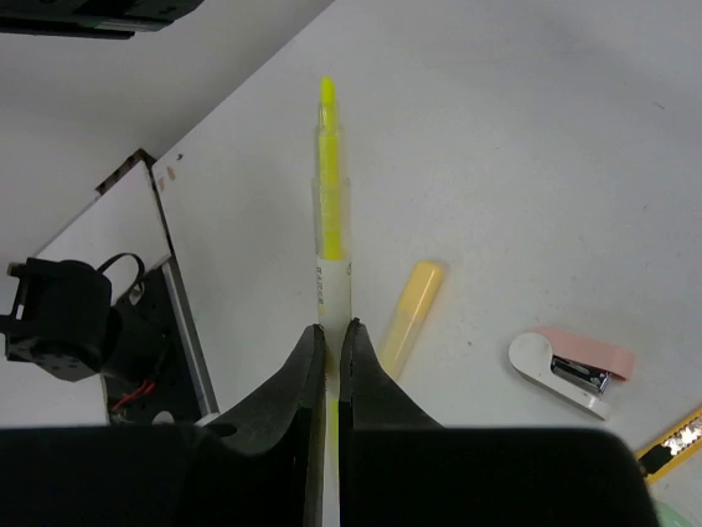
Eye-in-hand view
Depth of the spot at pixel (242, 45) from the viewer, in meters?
0.635 m.

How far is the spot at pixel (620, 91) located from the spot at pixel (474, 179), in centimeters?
12.3 cm.

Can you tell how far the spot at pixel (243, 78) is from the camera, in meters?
0.667 m.

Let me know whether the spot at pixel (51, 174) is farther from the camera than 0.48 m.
Yes.

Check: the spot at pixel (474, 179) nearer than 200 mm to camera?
No.

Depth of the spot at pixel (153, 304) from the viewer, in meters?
0.534 m.

